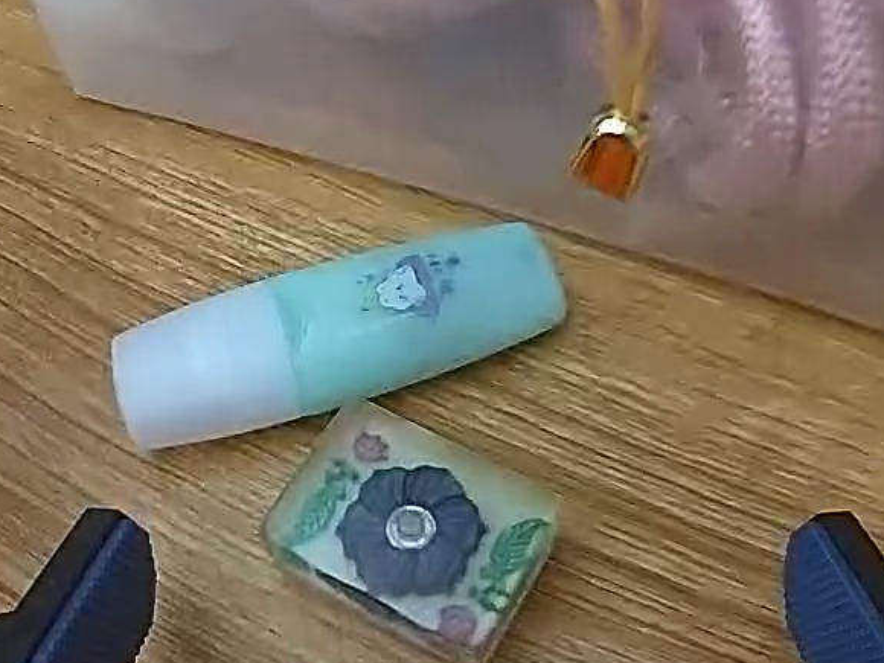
1. With the dark flower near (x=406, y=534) as reference, answer right or left: where is the white cap near (x=203, y=368) in the image?
left
2. Does the dark flower measure under 2 inches across? Return a boolean.
true
